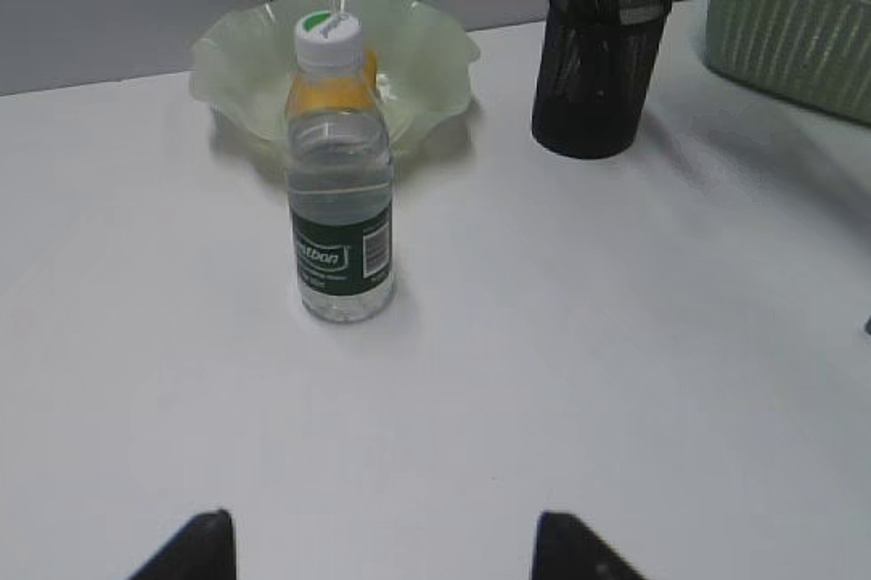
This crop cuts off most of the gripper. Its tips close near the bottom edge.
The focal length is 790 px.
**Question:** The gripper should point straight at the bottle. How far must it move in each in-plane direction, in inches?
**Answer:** left by 0.6; up by 1.1

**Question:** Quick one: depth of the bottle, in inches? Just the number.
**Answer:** 15.6

